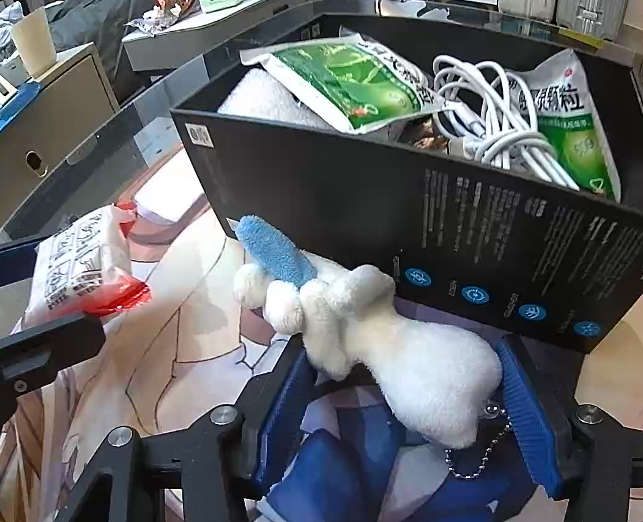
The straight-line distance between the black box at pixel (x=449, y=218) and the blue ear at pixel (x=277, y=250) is 0.057 m.
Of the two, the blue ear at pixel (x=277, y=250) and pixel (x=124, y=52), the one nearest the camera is the blue ear at pixel (x=277, y=250).
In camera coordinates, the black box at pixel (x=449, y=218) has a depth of 0.101 m.
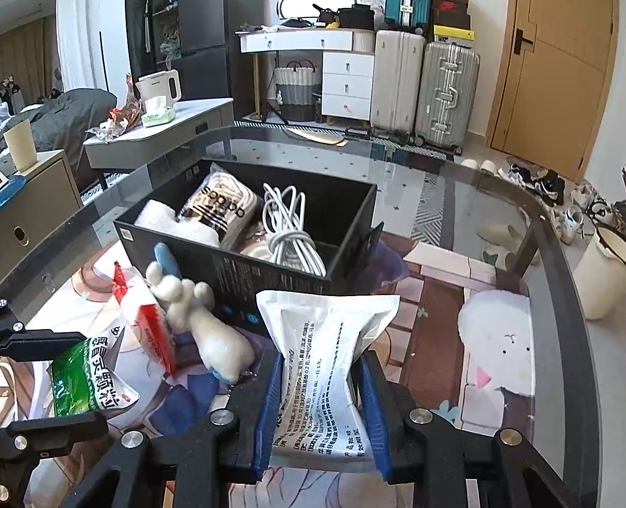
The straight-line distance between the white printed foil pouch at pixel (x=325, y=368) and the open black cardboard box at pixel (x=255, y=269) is 0.079 m.
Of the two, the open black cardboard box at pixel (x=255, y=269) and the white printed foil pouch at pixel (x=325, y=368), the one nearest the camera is the white printed foil pouch.
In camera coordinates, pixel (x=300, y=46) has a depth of 1.713 m.
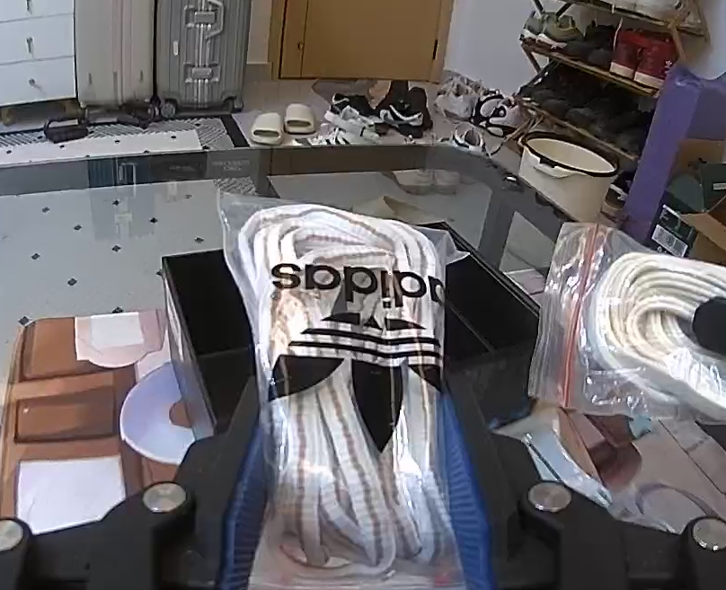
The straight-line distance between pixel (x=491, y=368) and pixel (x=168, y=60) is 1.929 m.
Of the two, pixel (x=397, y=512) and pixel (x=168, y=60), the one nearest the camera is pixel (x=397, y=512).
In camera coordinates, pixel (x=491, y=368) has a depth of 0.248 m.
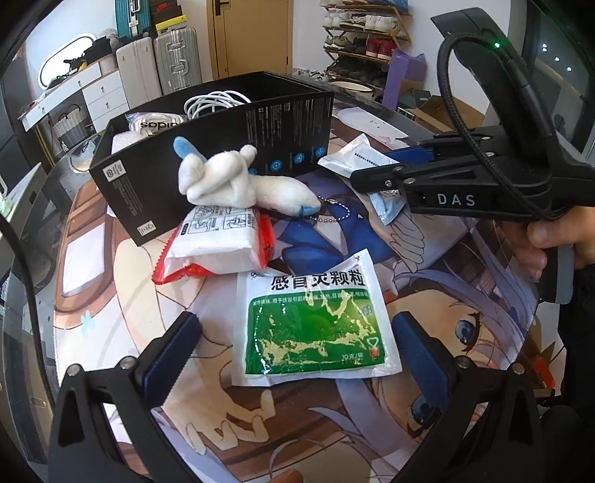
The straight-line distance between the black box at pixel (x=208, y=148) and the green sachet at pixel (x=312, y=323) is 0.119 m.
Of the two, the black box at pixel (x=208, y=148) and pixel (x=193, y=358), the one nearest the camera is pixel (x=193, y=358).
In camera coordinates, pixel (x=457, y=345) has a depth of 0.107 m.
